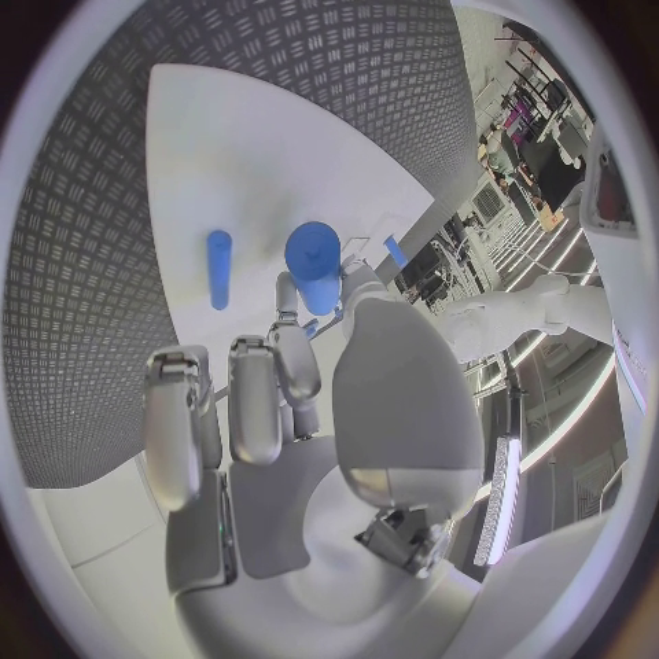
What's the range from the camera to the surface at (x=360, y=245) in inches? Round it. Reply in plain English.
Its depth is about 10 inches.
What is the depth value of the surface at (x=438, y=284) in inches? Round it. Reply in plain English.
Roughly 63 inches from the viewpoint.
How far from the camera would you say the surface at (x=402, y=168) is in inches? Round it. Reply in plain English.
6 inches.
Roughly how far is the surface at (x=258, y=173) from the surface at (x=402, y=168) in the actual scene in inches? Round it. Reply in plain English.
Looks like 6 inches.
What's the difference between how far the surface at (x=451, y=157) is and how far the surface at (x=269, y=139) is from the camera in inches? Round it. Reply in plain English.
The gap is 4 inches.
what is distance of the surface at (x=258, y=173) to the camera
Report lengths in inches. Round it. Reply in plain English.
3 inches, roughly.
